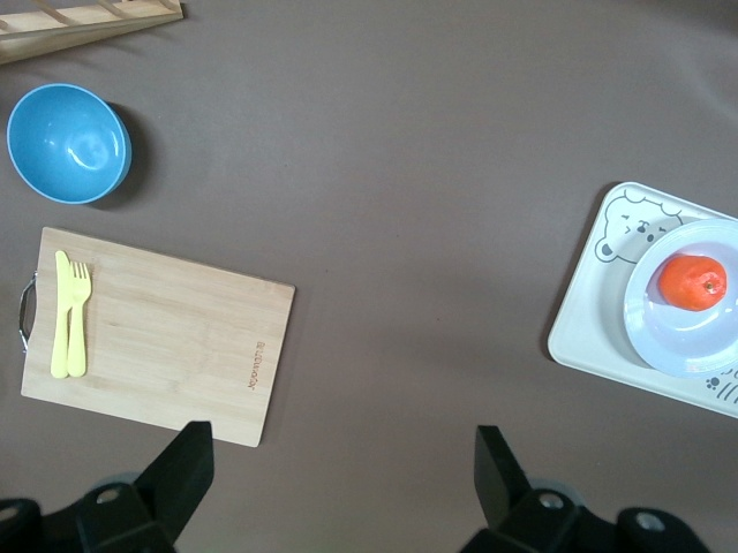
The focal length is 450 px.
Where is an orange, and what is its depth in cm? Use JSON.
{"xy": [693, 281], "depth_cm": 57.4}
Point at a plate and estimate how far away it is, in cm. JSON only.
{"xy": [683, 342], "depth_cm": 63.9}
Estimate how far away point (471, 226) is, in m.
0.601
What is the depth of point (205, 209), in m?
0.583
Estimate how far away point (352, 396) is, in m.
0.634
